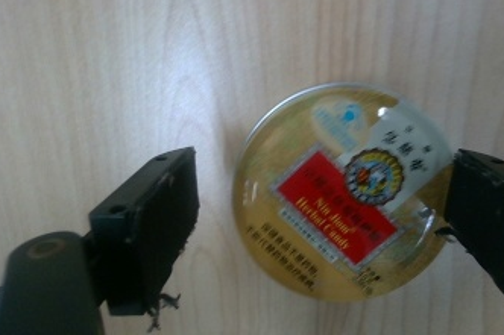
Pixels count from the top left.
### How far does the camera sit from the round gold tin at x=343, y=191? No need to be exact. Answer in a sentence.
From the lens, the round gold tin at x=343, y=191 is about 10 cm away.

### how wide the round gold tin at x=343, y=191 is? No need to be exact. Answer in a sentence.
The round gold tin at x=343, y=191 is approximately 6 cm in width.

